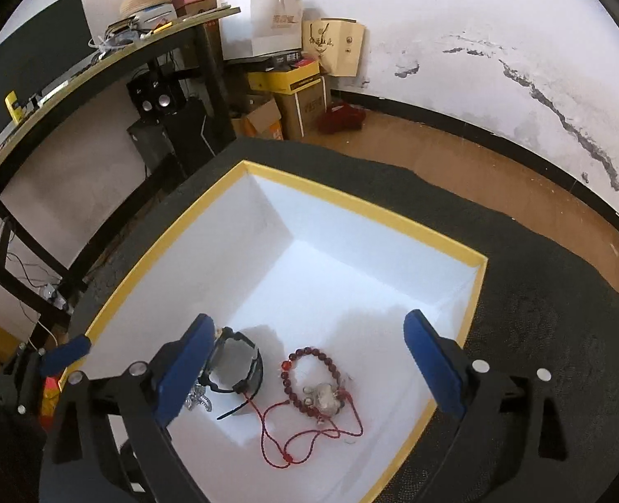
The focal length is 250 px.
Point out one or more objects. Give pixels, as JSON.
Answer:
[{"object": "red bead bracelet", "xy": [316, 383]}]

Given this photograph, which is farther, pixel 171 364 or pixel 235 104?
pixel 235 104

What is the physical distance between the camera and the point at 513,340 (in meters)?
0.199

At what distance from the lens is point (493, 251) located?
10.48 inches

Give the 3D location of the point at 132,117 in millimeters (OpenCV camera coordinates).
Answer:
(-810, -605, 809)

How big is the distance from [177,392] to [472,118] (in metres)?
1.538

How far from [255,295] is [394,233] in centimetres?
16.4

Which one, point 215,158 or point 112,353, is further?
point 215,158

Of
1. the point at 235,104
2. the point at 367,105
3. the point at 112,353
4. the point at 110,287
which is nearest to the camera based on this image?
the point at 112,353

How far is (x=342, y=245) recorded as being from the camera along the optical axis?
0.250 meters

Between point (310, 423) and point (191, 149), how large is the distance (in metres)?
0.965

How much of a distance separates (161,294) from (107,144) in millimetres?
1071

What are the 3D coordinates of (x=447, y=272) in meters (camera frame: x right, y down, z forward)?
(0.111, 0.017, 0.180)

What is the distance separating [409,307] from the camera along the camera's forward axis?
9.47 inches

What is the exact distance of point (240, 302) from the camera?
0.880 ft

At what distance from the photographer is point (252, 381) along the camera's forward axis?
0.205 meters

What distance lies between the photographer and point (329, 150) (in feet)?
1.373

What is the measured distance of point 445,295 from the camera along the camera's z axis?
20.5 centimetres
